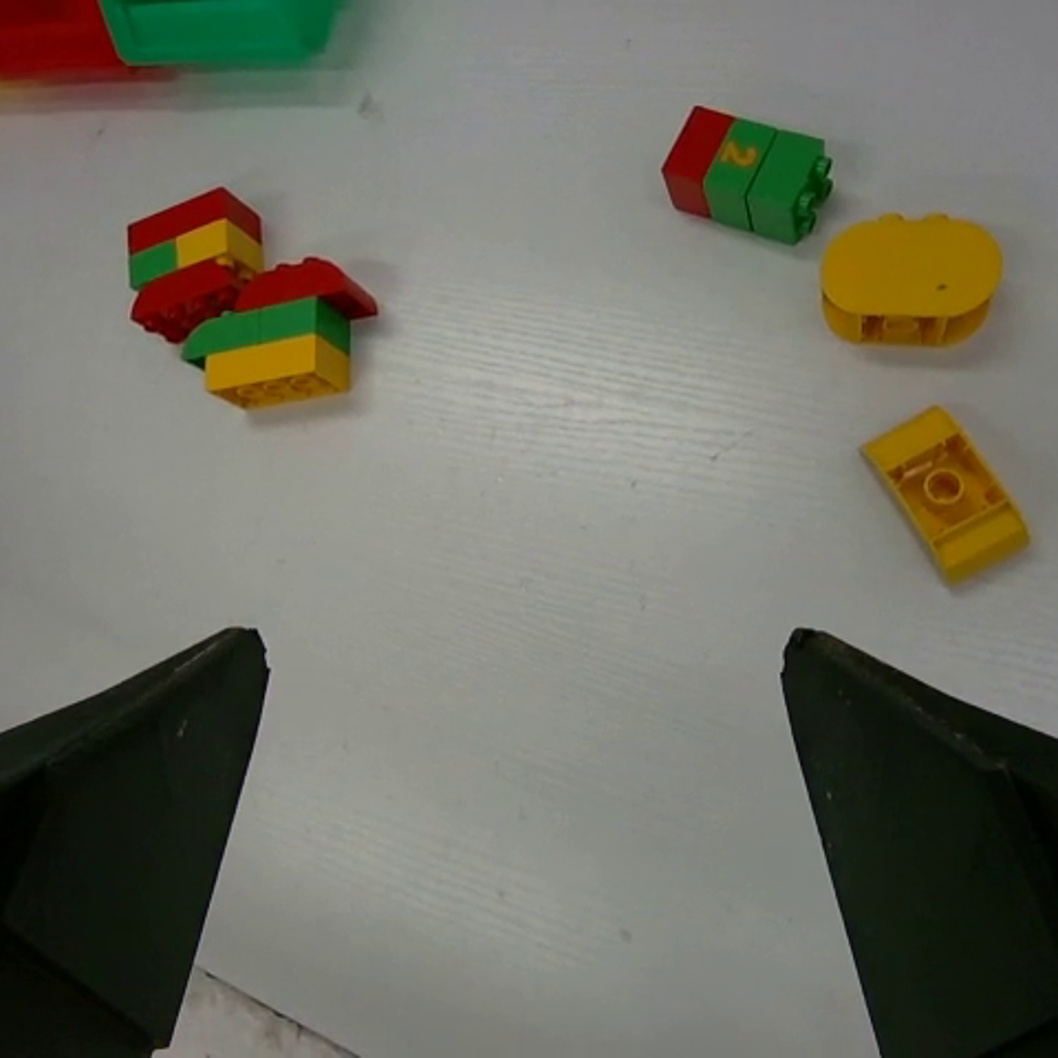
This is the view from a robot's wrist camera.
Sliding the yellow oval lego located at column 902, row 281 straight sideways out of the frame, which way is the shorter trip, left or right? right
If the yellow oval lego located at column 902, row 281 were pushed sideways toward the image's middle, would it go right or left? left
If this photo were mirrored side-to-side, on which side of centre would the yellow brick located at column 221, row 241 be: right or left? right
